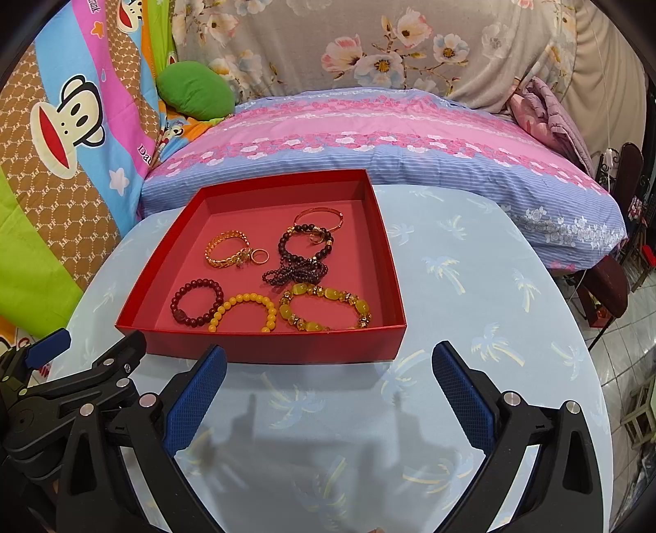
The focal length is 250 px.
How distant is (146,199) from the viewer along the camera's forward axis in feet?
1.398

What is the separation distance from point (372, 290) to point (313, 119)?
1.868 ft

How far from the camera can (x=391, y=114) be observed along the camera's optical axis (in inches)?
24.58

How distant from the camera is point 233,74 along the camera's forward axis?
0.783 meters

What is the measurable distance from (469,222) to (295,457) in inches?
12.86

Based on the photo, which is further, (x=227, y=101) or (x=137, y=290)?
(x=227, y=101)

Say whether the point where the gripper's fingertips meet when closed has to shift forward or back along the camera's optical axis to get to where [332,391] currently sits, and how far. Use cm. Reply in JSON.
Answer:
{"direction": "forward", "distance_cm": 4.3}

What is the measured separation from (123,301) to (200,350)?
0.593 feet

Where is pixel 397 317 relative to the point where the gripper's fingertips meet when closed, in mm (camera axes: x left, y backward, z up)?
(-45, -39, 8)

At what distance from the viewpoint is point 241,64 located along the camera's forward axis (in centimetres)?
77.0

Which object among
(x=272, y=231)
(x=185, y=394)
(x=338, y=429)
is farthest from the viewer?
(x=272, y=231)

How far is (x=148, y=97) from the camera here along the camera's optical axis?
45.0 cm

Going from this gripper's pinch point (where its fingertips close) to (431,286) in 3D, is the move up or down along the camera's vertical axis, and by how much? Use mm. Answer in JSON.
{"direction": "up", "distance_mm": 26}

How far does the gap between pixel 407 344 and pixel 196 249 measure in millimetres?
273

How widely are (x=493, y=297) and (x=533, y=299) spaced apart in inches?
2.15

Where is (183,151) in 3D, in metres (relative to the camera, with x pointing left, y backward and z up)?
(0.390, -0.539, 0.334)

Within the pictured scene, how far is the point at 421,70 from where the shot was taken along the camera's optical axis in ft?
2.555

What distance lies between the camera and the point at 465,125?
0.598 metres

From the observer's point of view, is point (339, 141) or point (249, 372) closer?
point (249, 372)

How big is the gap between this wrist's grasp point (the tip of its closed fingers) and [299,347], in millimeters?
41

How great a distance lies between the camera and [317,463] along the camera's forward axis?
5.37 inches

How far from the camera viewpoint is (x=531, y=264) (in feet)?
0.788

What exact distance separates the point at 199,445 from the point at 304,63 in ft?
4.011

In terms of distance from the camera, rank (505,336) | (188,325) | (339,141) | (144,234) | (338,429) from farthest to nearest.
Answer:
(339,141) > (144,234) > (188,325) > (505,336) > (338,429)

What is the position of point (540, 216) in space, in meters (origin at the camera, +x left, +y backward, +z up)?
(-0.415, -0.362, 0.117)

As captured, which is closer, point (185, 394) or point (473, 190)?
point (185, 394)

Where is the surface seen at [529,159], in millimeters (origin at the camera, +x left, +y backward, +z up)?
(-510, -443, 296)
